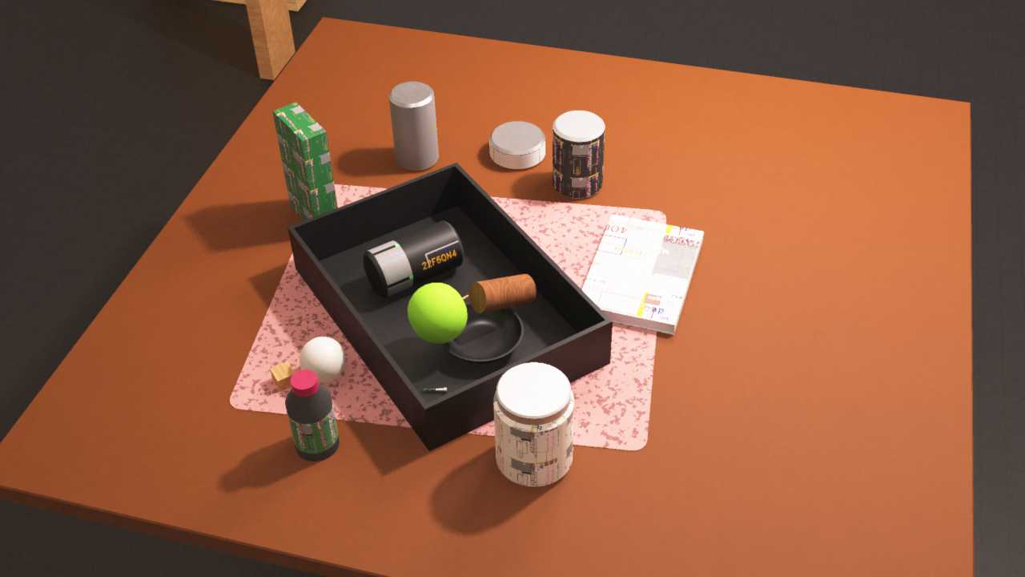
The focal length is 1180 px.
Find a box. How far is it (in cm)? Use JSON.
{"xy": [305, 162], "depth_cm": 158.1}
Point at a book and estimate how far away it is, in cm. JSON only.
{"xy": [643, 272], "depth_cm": 157.6}
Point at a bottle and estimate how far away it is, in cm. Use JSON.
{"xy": [311, 417], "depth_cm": 132.5}
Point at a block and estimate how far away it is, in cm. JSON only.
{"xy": [282, 376], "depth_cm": 144.9}
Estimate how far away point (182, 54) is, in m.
3.169
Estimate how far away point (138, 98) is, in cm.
301.9
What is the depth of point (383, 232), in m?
1.662
